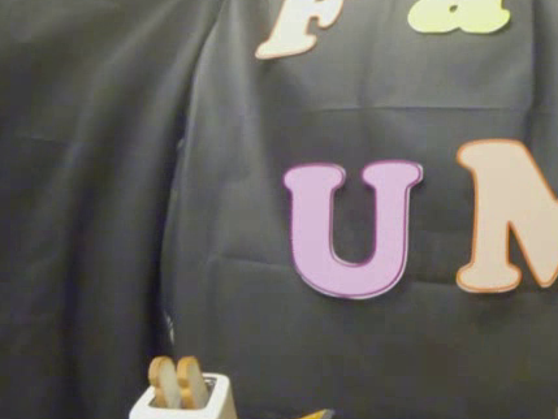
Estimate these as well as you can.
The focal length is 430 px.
**Estimate the distance that separates the surface at [163, 68] and the surface at [288, 254].**
68.9 cm.

**Can you tell me whether the surface at [556, 115] or the surface at [163, 68] is closer to the camera?**
The surface at [556, 115].

**Let me know the depth of the surface at [202, 351].**
99.5 cm.

**Which one is closer to the lens, the surface at [424, 331] or the surface at [142, 250], in this image?**
The surface at [424, 331].

**What is the depth value of the surface at [90, 237]?**
97.3 cm.

**Find the depth of the surface at [288, 254].**
92.6 cm.

